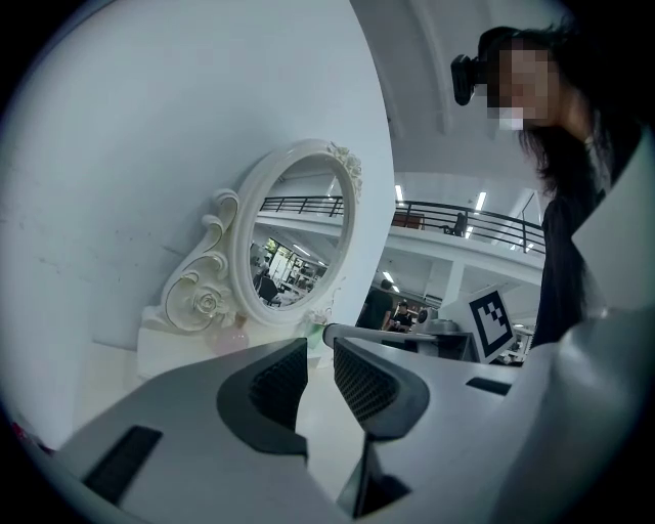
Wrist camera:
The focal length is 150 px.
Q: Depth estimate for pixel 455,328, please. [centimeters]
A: ~10.8 cm
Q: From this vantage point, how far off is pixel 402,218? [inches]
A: ~129.0 in
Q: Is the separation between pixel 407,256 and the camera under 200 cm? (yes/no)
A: no
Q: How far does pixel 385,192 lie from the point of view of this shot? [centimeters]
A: ~102.5 cm
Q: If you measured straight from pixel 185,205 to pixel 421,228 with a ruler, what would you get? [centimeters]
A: ~383.3 cm
